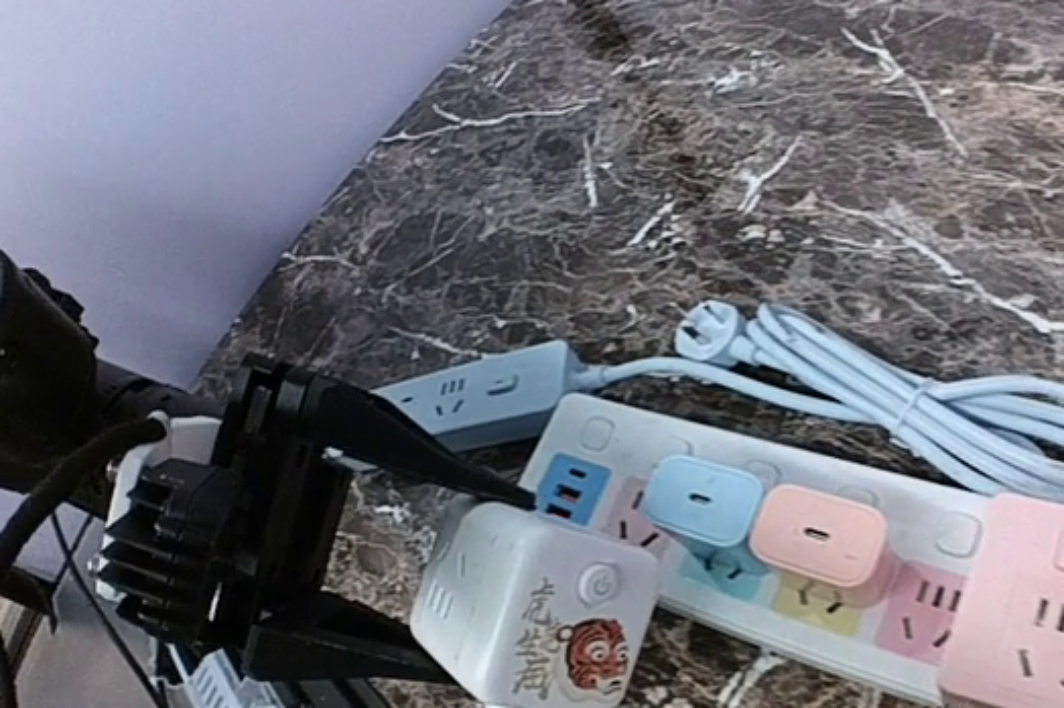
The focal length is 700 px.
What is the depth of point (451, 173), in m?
0.569
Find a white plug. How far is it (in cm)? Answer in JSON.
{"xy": [533, 607], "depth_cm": 18.8}
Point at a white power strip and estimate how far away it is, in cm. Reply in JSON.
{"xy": [884, 646], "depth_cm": 22.4}
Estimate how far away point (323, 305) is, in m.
0.558
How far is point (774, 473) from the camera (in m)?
0.274
